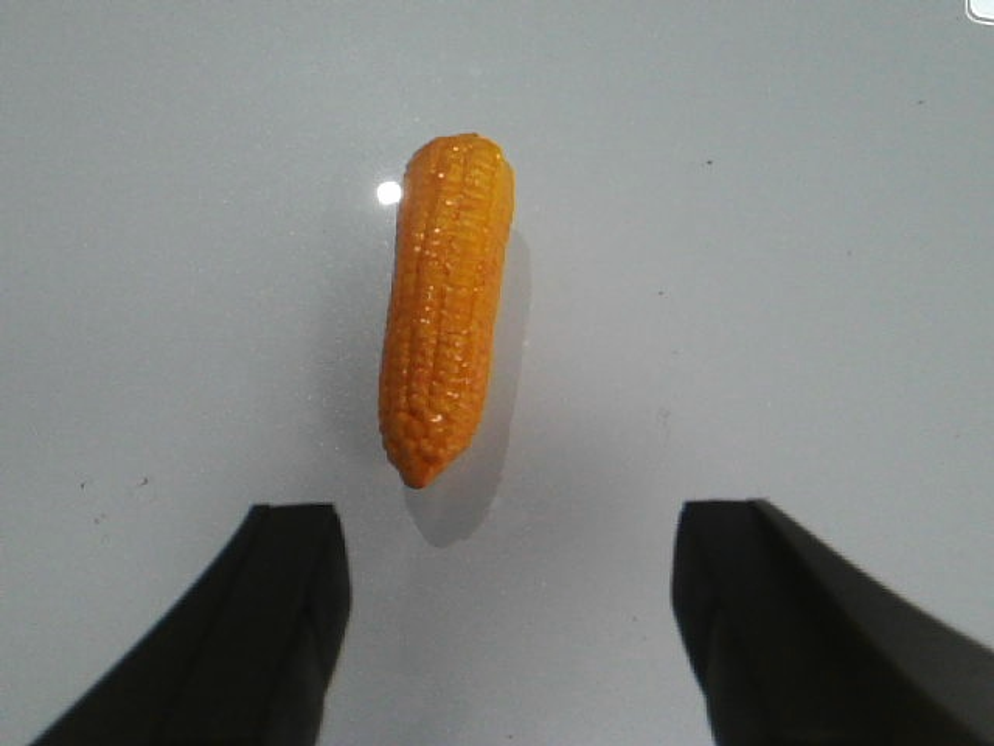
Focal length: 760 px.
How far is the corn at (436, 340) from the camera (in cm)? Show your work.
Real size ~ 13.4 cm
Edges: (415, 487), (467, 133)
Size in the image = sqrt((467 - 415)**2 + (487 - 133)**2) = 358 px
Distance from the camera = focal length * real size / size in the image = 760 * 13.4 / 358 = 28.4 cm
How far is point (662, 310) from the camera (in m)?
0.31
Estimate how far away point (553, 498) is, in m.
0.29
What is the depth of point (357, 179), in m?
0.34
